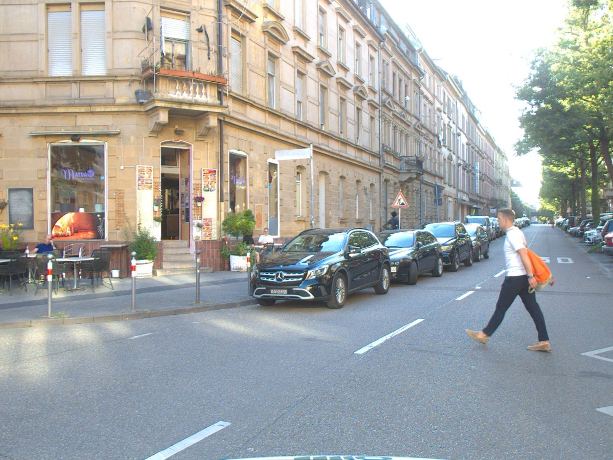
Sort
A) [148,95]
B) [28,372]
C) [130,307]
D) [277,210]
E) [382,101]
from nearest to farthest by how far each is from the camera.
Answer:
[28,372], [130,307], [148,95], [277,210], [382,101]

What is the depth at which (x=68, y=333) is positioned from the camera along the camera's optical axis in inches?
380

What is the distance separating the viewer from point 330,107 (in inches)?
1163

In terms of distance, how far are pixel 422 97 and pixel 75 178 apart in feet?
119

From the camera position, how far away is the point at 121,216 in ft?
59.2

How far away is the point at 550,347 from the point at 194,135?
537 inches

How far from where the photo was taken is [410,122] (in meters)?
46.9

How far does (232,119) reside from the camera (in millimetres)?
20032

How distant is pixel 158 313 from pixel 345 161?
21.1m

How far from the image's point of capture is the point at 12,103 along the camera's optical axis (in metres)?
18.2

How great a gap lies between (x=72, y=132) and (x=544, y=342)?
1481cm

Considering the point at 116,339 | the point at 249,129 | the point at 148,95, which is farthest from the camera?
the point at 249,129

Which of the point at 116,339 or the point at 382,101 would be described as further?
the point at 382,101

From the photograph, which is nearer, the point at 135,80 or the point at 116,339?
the point at 116,339

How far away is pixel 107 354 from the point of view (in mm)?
7958

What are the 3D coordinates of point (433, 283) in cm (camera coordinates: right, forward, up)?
(345, 1674, -137)

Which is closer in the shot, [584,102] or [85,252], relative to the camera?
[85,252]

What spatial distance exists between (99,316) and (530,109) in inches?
1023

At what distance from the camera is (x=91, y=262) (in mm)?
15752

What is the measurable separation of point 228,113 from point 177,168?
236 cm

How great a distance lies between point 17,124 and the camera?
1826cm

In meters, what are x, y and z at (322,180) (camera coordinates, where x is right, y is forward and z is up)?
(0.74, 29.68, 2.25)

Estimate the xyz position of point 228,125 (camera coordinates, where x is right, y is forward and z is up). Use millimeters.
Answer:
(-2533, 20051, 3221)
